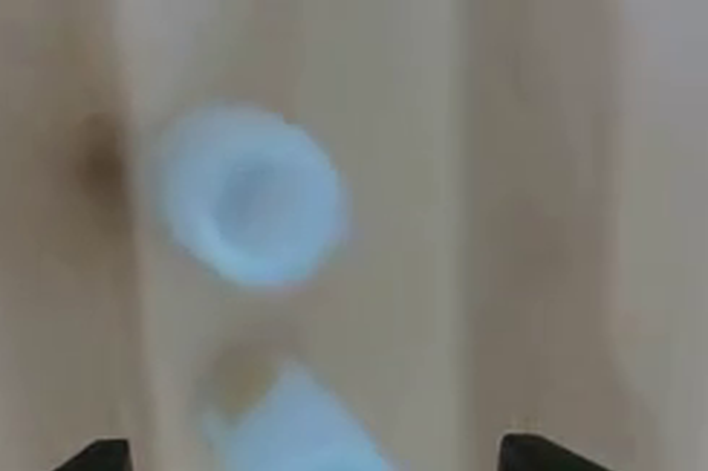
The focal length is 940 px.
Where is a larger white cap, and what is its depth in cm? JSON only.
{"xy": [249, 183], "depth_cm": 17.8}
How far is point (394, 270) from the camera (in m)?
0.26
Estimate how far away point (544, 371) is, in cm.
27.5
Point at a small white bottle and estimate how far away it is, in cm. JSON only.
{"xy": [307, 466], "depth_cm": 20.0}
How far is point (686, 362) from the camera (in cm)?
28.5
